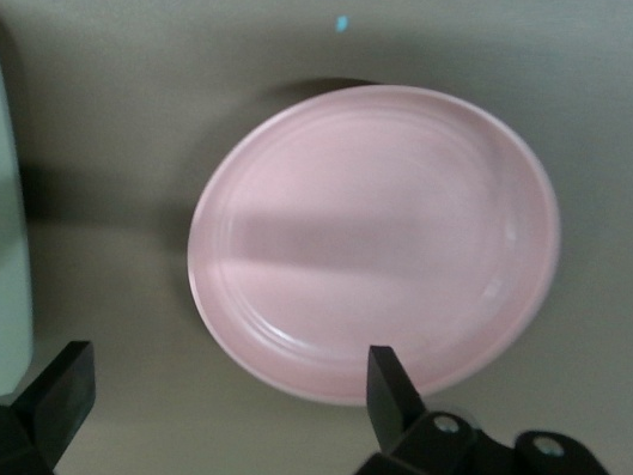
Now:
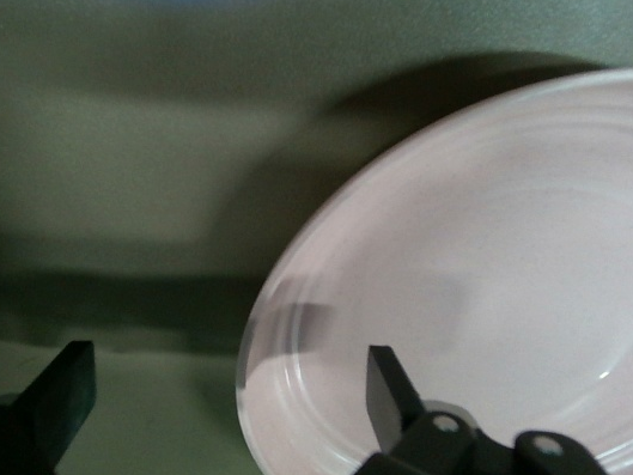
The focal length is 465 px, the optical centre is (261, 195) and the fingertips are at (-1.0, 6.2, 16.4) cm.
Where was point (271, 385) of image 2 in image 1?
[212, 272]
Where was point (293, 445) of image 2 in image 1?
[232, 321]
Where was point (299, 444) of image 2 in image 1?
[235, 320]
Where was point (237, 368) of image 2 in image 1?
[188, 261]
